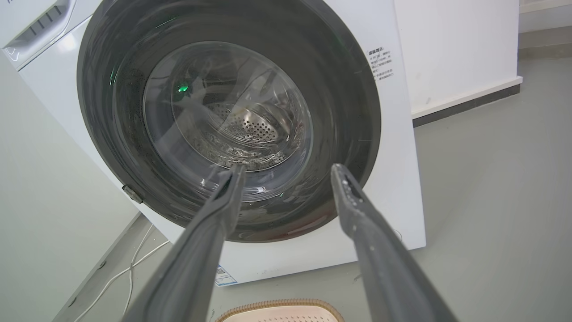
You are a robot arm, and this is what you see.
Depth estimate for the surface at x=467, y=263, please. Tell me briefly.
Roughly 492 millimeters from the viewpoint.
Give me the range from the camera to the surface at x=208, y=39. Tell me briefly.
That's 298 millimeters.
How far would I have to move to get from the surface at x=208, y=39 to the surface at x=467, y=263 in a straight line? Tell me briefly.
I get 702 millimeters.
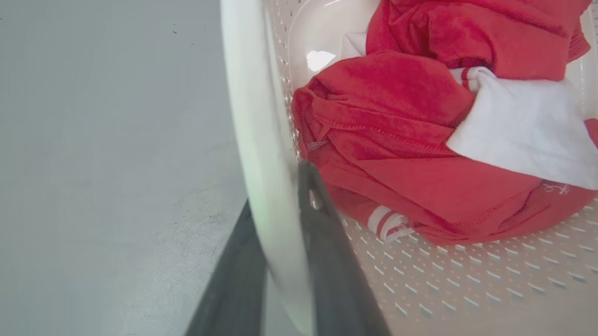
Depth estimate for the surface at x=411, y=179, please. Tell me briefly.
Roughly 214 millimeters from the viewpoint.
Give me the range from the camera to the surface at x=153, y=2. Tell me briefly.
That's 263 millimeters.
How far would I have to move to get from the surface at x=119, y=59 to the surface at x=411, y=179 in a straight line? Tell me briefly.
I get 273 millimeters.
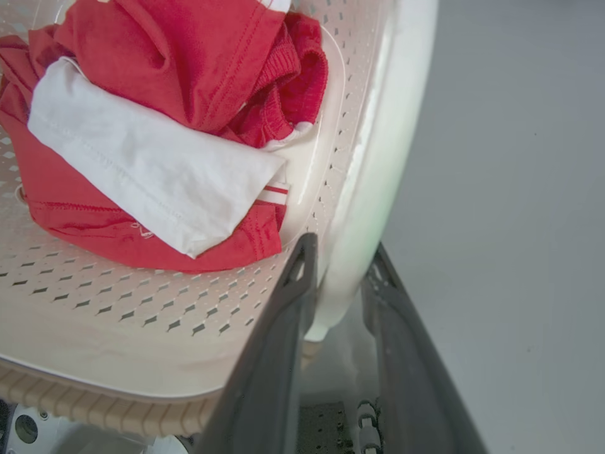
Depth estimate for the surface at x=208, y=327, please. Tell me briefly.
Roughly 161 millimeters from the viewpoint.
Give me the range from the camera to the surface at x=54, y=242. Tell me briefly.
That's 208 millimeters.
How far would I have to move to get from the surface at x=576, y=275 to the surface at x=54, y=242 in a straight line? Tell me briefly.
I get 518 millimeters.
